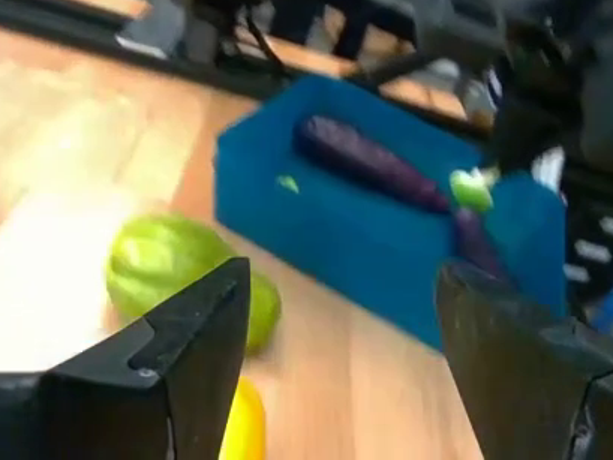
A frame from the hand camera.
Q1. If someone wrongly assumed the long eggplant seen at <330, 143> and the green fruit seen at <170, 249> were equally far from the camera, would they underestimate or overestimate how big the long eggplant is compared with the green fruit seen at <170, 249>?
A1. Underestimate

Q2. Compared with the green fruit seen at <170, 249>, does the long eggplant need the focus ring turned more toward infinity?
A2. Yes

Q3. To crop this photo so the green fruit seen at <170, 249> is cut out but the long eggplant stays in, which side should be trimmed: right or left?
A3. Left

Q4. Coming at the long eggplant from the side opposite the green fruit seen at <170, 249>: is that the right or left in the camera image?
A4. Right

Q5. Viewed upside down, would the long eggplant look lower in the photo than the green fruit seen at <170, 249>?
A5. Yes

